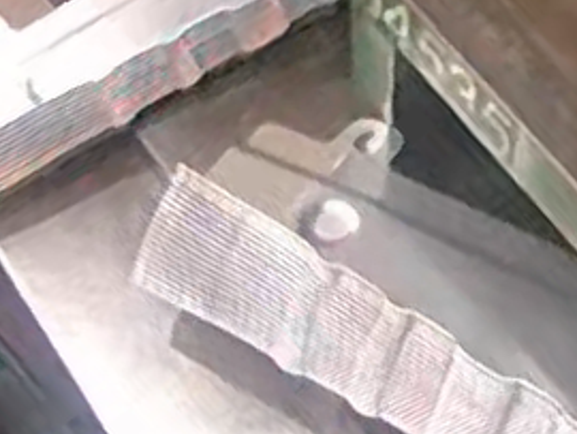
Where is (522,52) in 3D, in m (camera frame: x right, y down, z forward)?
(0.106, -0.075, 0.538)

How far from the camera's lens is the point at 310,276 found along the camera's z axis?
1.899ft

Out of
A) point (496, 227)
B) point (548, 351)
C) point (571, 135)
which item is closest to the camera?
point (571, 135)

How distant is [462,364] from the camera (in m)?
0.531

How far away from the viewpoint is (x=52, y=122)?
71.0 cm

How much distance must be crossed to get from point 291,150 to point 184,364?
0.135m

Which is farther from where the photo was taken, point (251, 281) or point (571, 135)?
point (251, 281)

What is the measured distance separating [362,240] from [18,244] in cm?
22.9

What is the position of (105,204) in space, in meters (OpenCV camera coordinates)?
(-0.110, -0.008, 0.735)

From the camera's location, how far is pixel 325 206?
2.051 feet

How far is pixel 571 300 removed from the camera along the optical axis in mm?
611

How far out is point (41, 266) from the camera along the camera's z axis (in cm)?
72.3

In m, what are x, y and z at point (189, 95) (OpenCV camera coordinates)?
(-0.061, -0.075, 0.745)

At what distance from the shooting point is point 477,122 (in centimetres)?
55.4

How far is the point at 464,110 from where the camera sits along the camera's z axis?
56.1 centimetres

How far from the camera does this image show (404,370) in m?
0.558

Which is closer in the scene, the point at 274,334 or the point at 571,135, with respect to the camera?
the point at 571,135

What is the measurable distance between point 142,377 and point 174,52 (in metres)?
0.189

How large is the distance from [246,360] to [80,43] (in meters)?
0.230

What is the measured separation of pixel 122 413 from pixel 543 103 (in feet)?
0.995

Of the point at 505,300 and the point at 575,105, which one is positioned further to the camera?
the point at 505,300

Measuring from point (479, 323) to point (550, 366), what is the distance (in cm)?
4.0

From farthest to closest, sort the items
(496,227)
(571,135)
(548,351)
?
1. (496,227)
2. (548,351)
3. (571,135)
